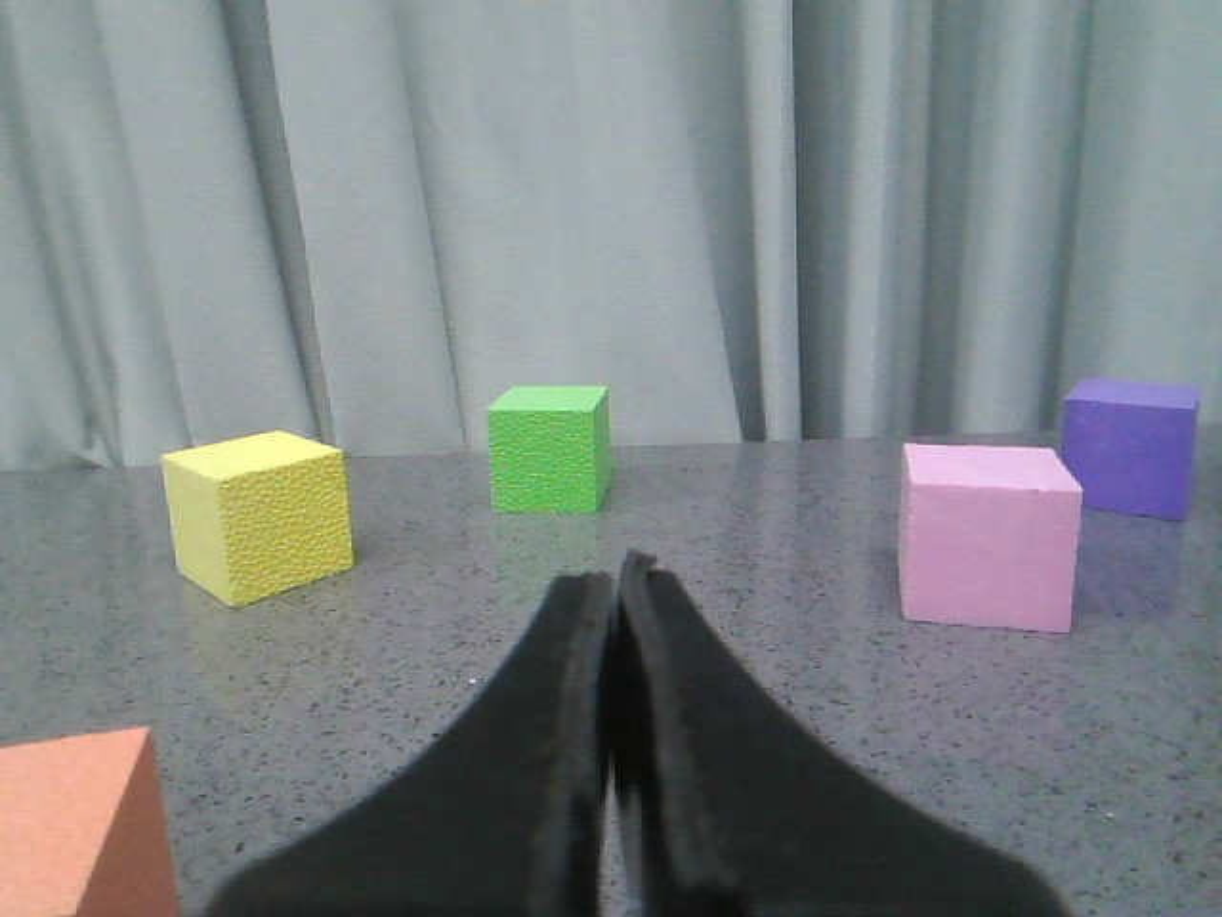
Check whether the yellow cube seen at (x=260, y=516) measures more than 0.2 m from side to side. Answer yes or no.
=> no
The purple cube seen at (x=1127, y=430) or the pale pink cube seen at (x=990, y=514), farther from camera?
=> purple cube
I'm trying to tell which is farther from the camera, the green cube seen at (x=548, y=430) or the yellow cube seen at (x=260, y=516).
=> green cube
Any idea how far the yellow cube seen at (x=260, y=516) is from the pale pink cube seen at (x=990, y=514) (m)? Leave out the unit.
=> 0.308
